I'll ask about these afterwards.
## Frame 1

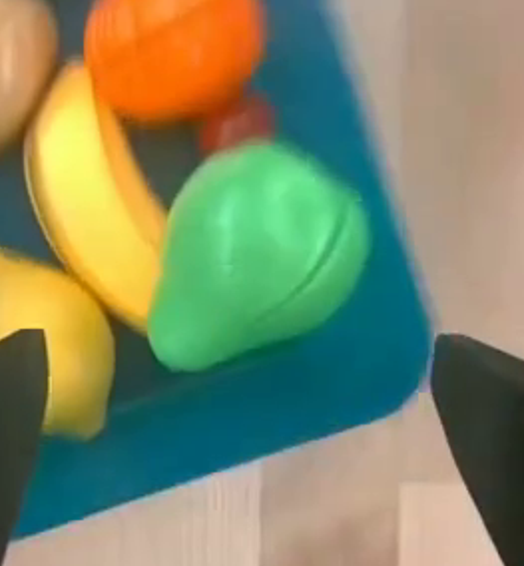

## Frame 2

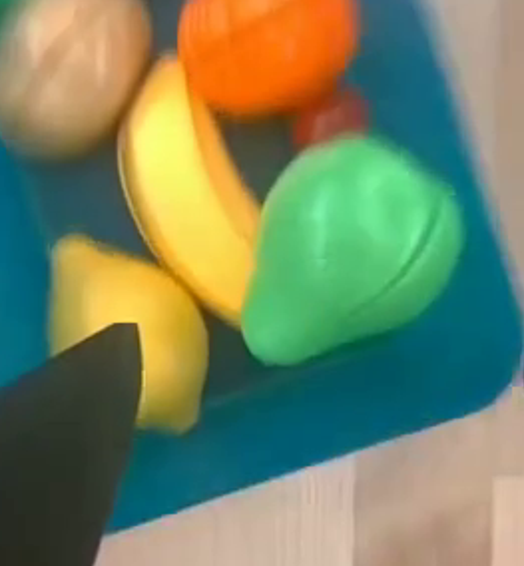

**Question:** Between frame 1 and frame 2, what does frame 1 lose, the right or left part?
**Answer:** left

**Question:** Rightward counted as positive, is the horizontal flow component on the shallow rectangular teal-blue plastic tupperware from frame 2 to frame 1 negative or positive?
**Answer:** negative

